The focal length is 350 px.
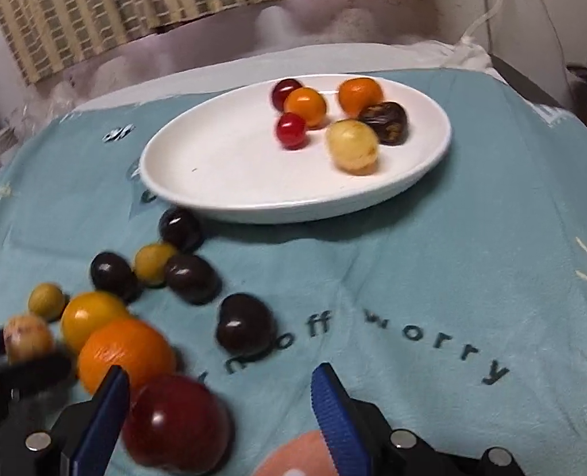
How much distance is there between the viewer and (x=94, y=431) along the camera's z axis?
0.225ft

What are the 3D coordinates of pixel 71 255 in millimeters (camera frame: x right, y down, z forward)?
(-176, 10, 242)

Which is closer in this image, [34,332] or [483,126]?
[34,332]

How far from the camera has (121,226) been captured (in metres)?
0.256

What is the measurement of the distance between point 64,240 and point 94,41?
1.100 metres

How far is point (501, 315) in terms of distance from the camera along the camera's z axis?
0.477 ft

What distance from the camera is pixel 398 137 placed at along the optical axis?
0.274 m

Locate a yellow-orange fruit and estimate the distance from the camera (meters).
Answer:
(93, 317), 0.152 meters

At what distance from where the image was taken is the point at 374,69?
18.24 inches

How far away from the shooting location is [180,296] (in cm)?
18.4

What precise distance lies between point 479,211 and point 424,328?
0.091 m

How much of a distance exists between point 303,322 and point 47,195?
35.3cm

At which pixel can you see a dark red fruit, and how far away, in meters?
(179, 426), 0.102 meters

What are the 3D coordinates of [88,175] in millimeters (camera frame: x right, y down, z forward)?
(-229, -79, 352)

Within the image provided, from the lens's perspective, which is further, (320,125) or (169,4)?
(169,4)

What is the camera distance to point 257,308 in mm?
156

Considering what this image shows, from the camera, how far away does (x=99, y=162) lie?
0.371m

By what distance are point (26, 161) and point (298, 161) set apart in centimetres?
46.2

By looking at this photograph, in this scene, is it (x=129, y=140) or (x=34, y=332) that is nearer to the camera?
(x=34, y=332)
